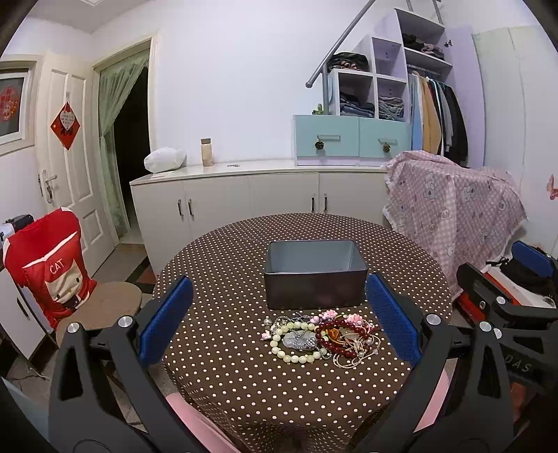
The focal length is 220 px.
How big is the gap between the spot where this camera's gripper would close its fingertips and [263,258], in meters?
0.304

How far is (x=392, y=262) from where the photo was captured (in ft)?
1.254

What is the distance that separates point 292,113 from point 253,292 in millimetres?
1365

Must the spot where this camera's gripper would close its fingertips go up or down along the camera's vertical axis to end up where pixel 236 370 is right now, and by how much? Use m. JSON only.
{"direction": "down", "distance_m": 0.142}

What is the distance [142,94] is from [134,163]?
74.6 cm

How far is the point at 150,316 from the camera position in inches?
2.71

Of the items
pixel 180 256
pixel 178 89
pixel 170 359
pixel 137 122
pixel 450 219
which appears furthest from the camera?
pixel 137 122

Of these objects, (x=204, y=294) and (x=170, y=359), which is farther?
(x=204, y=294)

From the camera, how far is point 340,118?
1081 millimetres

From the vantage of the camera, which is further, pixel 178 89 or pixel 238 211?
pixel 178 89

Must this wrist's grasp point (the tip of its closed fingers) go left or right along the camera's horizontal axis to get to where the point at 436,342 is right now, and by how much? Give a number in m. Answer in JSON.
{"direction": "right", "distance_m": 0.054}

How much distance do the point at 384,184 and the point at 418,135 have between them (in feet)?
1.307

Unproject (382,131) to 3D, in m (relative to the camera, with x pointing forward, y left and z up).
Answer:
(1.096, -0.601, 0.495)

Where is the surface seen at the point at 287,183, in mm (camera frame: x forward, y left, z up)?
(1113, -37, 168)

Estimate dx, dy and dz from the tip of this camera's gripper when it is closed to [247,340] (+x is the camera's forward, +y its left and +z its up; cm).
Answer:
(10.8, 4.1, -12.4)

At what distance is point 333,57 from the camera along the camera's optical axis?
1.007 metres

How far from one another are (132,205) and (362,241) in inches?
98.86

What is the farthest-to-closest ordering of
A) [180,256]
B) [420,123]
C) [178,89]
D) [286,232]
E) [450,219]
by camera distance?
[178,89]
[420,123]
[450,219]
[286,232]
[180,256]

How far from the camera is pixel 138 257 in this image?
65.87 inches

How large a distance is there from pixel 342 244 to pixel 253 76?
4.735ft

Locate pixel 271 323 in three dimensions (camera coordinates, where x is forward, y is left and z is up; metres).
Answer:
(0.259, 0.012, -0.143)

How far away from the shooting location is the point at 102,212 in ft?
5.363

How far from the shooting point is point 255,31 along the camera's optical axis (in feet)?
3.797

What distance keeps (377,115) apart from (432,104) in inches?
16.10

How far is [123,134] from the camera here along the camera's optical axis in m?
1.748

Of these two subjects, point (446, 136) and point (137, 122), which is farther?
point (137, 122)

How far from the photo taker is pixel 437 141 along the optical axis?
1.009 metres
